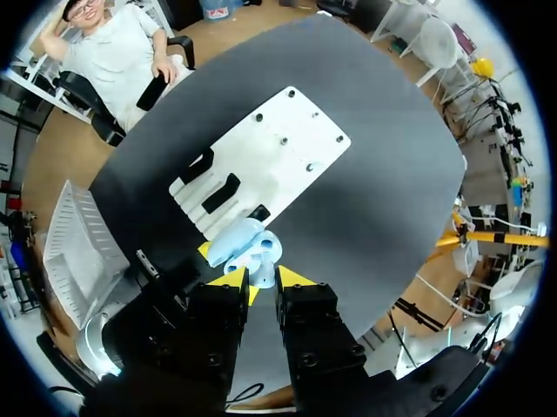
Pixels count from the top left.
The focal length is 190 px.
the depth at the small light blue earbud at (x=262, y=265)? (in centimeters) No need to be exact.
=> 12 cm.
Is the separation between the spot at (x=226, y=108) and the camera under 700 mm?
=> Yes.
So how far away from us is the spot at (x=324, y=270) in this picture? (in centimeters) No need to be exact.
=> 29 cm.
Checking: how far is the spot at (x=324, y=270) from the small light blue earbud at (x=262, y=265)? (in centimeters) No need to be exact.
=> 21 cm.
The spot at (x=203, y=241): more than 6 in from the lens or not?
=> Yes.
